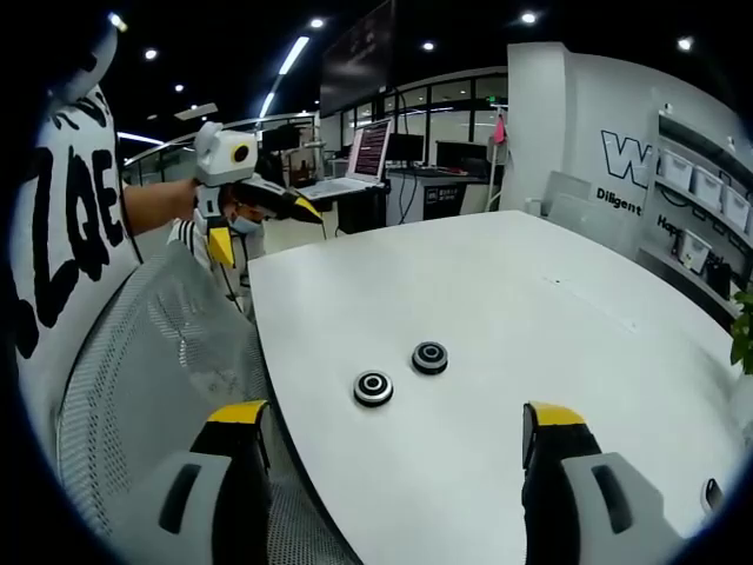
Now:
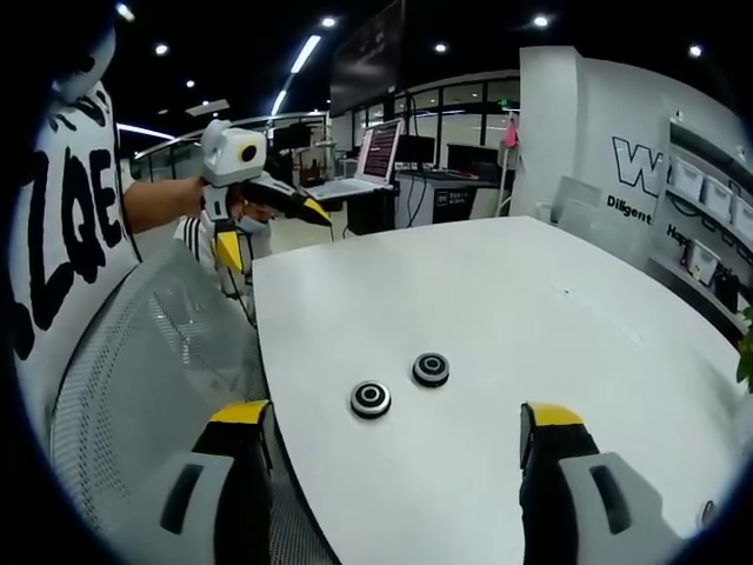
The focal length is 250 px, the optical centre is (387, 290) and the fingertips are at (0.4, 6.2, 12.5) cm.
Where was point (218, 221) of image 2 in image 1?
[210, 218]
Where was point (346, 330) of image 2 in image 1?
[344, 324]
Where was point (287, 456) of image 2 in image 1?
[294, 449]
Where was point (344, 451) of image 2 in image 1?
[349, 440]
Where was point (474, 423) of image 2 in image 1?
[474, 408]
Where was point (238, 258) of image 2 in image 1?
[230, 255]
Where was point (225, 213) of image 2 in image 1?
[217, 211]
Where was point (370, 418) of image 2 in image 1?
[372, 406]
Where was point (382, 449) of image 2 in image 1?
[385, 438]
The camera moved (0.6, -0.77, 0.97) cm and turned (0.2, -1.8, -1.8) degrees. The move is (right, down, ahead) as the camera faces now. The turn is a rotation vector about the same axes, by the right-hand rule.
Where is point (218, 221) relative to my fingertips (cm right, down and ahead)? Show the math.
Match in image 1: (210, 218)
Lens distortion: too large to triangulate
Depth: about 22.2 cm
Right of the camera: about -18.6 cm
Down from the camera: about -7.5 cm
Offset = (right, down, depth) - fingertips = (-18.6, -7.5, 22.2) - (0.4, 6.2, 12.5) = (-19.0, -13.7, 9.7) cm
Between the fingers? no
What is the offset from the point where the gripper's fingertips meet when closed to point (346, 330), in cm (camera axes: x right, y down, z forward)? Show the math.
Match in image 1: (344, 324)
Lens distortion: small
Corrected for the turn = (344, 324) rotated by (-0.2, 1.8, 1.8) degrees = (351, 323)
Parallax in y = 323 - 330 = -7 px, too small to triangulate
Depth: about 36.2 cm
Right of the camera = (x - centre x) * depth / focal length = (346 - 387) * 36.2 / 250 = -5.9 cm
Down from the camera = (y - centre y) * depth / focal length = (330 - 290) * 36.2 / 250 = 5.8 cm
Offset = (right, down, depth) - fingertips = (-5.9, 5.8, 36.2) - (0.4, 6.2, 12.5) = (-6.3, -0.4, 23.7) cm
Between the fingers? no
